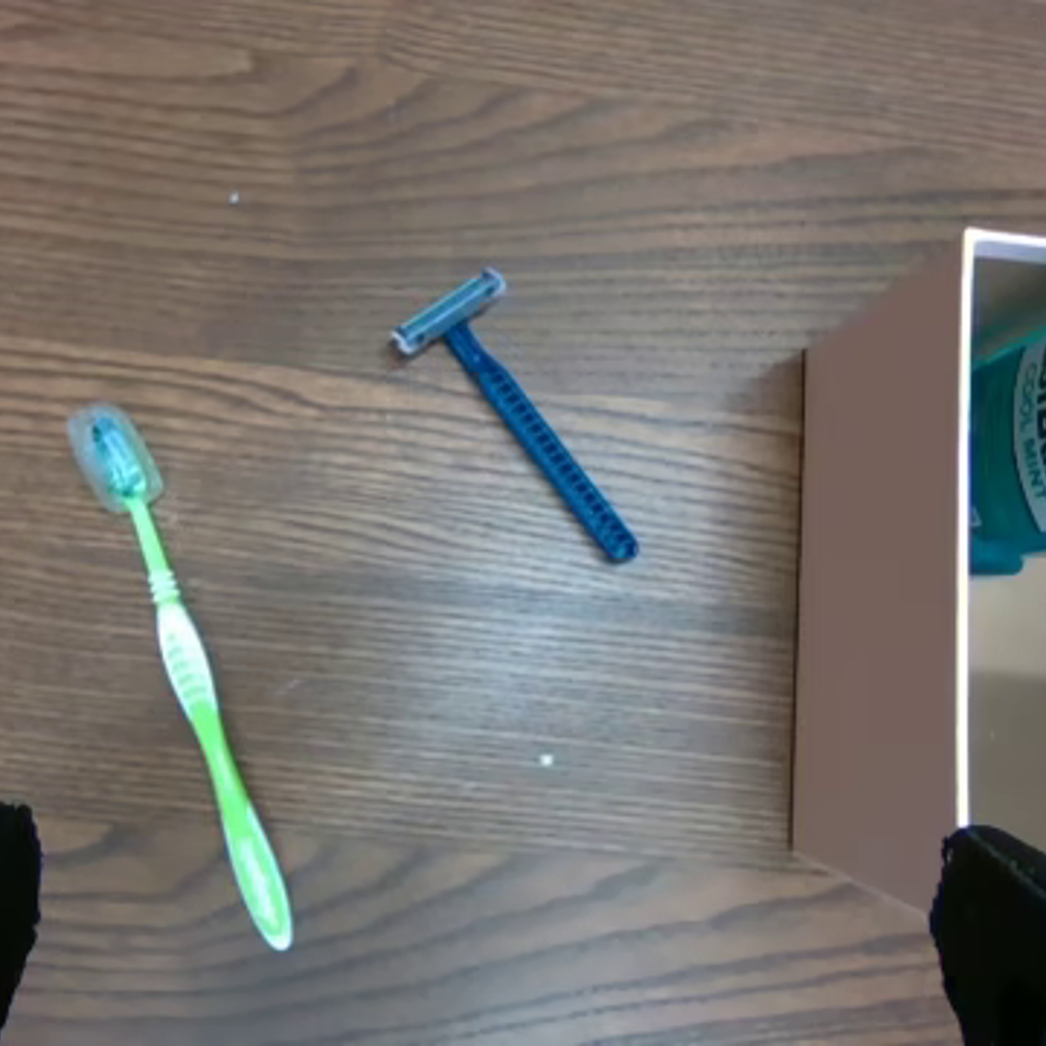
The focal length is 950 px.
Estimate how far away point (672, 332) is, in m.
0.353
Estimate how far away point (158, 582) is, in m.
0.313
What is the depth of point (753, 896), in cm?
32.5
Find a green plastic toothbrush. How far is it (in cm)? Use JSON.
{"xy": [108, 446], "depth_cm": 30.4}
